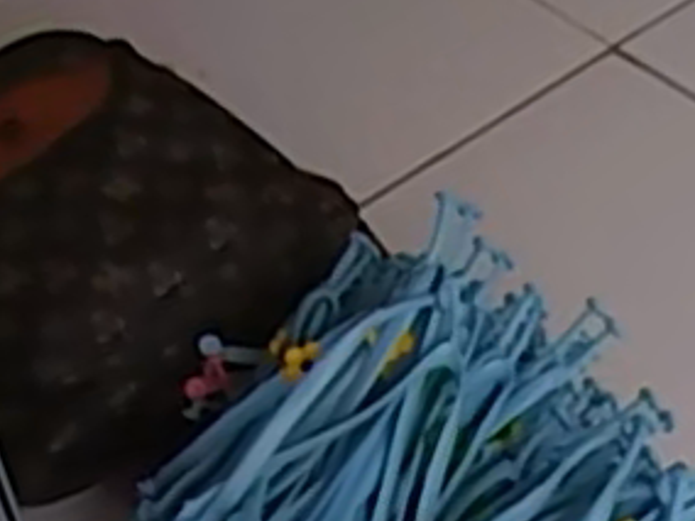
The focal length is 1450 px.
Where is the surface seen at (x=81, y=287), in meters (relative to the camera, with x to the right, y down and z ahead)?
(-0.143, 0.015, 0.779)

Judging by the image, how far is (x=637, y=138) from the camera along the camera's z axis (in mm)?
1048

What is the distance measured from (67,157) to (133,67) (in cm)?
7.6

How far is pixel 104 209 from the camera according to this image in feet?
2.597

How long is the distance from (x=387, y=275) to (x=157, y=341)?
0.130 meters

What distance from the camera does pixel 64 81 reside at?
838 mm

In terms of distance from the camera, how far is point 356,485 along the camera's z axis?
68.3 cm

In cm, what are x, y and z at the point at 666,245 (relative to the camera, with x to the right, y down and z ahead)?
(21.1, -0.9, 97.0)

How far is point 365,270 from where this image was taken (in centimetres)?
78.4

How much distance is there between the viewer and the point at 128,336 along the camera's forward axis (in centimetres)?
77.9

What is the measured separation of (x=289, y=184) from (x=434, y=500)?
0.714 ft

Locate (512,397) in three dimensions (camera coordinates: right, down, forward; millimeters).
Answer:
(81, 67, 710)

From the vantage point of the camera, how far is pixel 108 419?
2.570 ft

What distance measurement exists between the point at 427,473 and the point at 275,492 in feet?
0.239

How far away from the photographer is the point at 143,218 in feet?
2.596

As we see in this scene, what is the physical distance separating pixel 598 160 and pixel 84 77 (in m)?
0.381

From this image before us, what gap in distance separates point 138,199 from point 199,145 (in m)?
0.049

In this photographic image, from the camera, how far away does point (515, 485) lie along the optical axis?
2.227 feet
